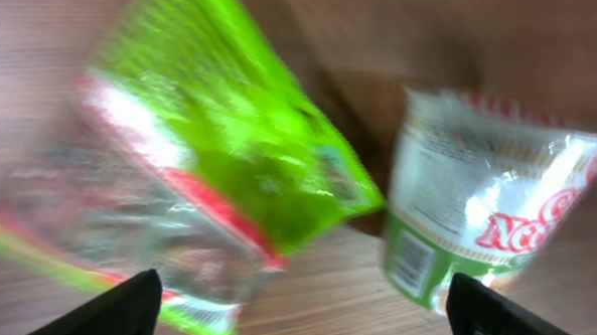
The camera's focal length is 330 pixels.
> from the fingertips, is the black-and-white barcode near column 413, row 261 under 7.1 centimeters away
no
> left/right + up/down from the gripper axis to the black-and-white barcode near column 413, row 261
5.9 centimeters to the right, 4.9 centimeters down
